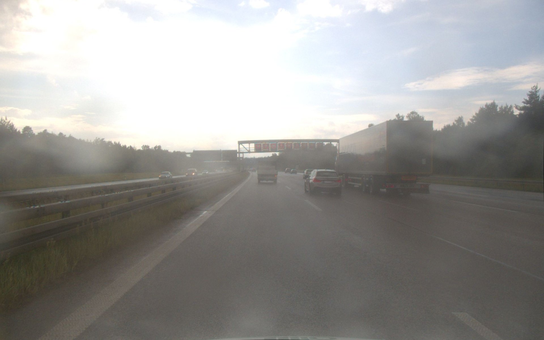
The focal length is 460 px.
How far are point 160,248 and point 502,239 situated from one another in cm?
745

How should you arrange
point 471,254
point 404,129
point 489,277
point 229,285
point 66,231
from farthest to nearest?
1. point 404,129
2. point 471,254
3. point 66,231
4. point 489,277
5. point 229,285

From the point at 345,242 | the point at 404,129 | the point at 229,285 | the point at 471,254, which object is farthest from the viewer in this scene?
the point at 404,129

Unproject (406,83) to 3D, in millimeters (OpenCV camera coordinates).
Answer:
(6616, -4090, 23334)

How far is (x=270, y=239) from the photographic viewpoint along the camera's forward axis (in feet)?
32.7

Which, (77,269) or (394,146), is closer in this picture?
(77,269)

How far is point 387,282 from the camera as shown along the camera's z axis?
6295 mm

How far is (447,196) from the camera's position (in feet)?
77.6

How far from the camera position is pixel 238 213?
1613 centimetres

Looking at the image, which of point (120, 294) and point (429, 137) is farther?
point (429, 137)

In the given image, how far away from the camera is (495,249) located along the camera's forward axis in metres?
9.05

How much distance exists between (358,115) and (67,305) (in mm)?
20258

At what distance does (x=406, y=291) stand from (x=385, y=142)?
18.5m

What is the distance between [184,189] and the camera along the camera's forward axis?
58.9 ft

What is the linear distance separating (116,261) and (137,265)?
0.55 m

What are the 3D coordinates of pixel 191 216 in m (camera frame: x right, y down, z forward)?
(-2.73, 1.52, 14.66)

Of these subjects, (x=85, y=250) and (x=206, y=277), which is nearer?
(x=206, y=277)

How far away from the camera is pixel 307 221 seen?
44.3 ft

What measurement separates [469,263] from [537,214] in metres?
10.3

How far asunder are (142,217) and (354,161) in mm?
14697

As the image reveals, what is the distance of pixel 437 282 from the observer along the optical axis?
631 centimetres

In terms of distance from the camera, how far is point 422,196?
23.7 meters

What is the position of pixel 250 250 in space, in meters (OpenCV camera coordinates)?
(-0.50, 1.50, 8.69)
